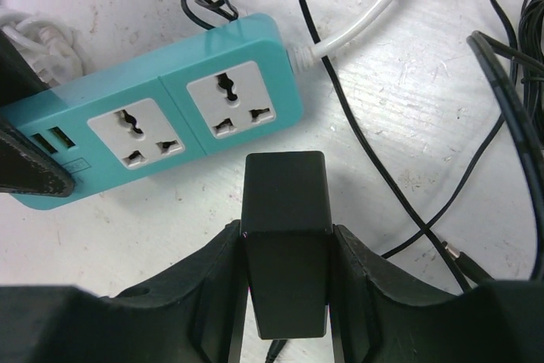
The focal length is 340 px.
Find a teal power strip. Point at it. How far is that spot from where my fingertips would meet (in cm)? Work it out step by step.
Where the fingertips would meet: pixel (288, 228), depth ≈ 14.9 cm
Teal power strip: pixel (72, 120), depth ≈ 15.2 cm
Ahead = object depth - fingertip depth = 15.2 - 14.9 = 0.3 cm
Right of the fingertips ≈ -9.8 cm
Down from the fingertips ≈ -4.8 cm
Straight-line distance = √(ahead² + right² + down²) = √(0.3² + (-9.8)² + (-4.8)²) = 10.9 cm
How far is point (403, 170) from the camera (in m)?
0.18
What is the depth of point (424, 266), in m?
0.18
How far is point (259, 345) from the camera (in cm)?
22.0
